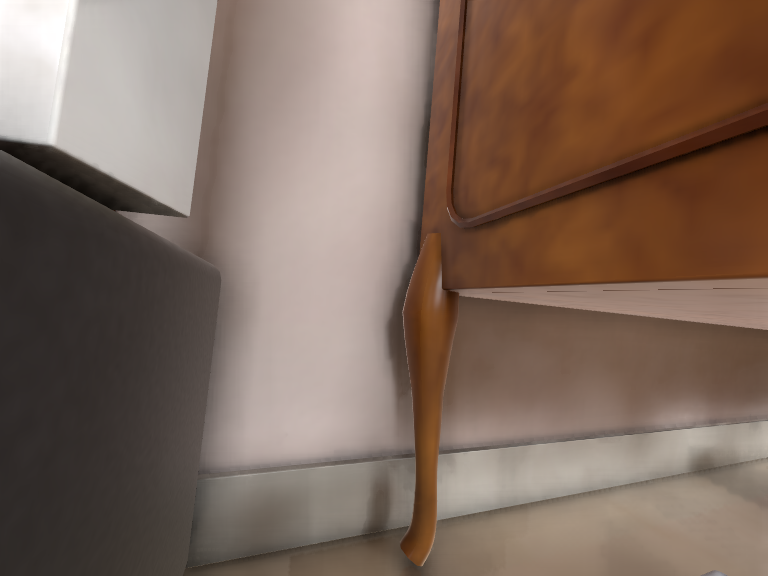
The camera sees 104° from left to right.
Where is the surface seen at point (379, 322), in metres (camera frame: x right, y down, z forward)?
(-0.005, 0.041, 0.355)

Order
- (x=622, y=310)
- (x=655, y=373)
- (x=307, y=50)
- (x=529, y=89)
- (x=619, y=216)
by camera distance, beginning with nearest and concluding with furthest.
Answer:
(x=619, y=216)
(x=529, y=89)
(x=307, y=50)
(x=622, y=310)
(x=655, y=373)

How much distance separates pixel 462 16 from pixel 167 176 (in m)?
0.342

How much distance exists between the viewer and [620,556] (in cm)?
33.4

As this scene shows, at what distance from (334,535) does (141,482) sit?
27.1 centimetres

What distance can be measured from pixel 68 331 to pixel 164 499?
149 millimetres

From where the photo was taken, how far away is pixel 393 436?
0.357 m

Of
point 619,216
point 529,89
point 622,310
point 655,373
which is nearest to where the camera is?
point 619,216

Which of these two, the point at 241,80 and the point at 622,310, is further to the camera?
the point at 622,310

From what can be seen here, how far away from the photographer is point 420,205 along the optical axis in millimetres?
378

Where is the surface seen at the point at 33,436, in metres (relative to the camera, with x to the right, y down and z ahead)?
(-0.073, 0.031, 0.062)

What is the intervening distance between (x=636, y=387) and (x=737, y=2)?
1.894ft

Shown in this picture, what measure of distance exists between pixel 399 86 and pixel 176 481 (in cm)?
44.1

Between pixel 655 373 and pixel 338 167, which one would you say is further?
pixel 655 373

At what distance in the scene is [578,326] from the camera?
471mm

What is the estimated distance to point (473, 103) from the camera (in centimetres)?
27.0

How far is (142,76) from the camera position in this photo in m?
0.079

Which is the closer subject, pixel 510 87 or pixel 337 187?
pixel 510 87

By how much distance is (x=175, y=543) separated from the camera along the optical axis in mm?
201

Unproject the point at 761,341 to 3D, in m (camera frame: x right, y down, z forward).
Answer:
(0.849, 0.120, 0.673)

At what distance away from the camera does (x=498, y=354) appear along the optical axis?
0.415m

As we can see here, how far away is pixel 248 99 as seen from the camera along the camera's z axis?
31.1 cm

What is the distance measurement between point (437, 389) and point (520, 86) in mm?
260
